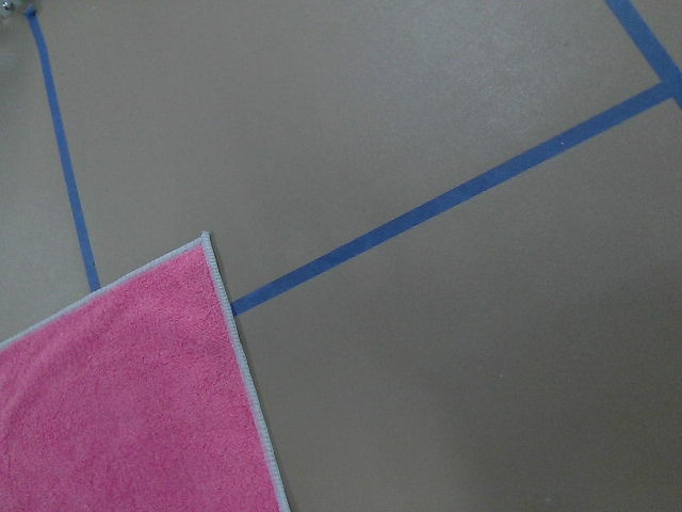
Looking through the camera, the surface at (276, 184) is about 336 mm away.
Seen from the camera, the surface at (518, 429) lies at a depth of 257 mm.
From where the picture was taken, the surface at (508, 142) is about 284 mm away.
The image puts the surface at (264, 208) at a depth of 336 mm.
